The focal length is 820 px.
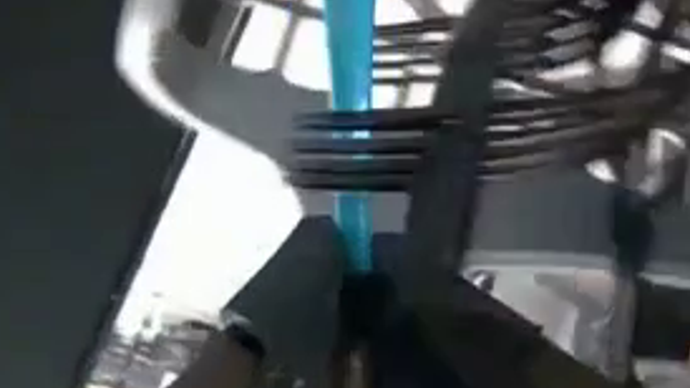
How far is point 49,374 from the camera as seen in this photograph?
3.664 feet

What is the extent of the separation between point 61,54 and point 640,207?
1099 mm

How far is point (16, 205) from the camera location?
3.500 feet

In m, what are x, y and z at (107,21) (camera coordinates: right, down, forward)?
(-0.353, -0.255, 1.173)

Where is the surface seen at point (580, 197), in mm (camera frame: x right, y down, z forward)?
(37, 0, 132)

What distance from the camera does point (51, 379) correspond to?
44.12 inches

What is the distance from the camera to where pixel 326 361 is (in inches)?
2.77

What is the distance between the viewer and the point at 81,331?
1154mm

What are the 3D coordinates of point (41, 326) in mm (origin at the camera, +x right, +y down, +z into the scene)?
(-413, 179, 1102)

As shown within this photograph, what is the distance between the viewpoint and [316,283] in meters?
0.087

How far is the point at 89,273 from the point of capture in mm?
1160

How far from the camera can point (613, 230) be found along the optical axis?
0.131 meters

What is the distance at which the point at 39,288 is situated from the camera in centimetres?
109.9
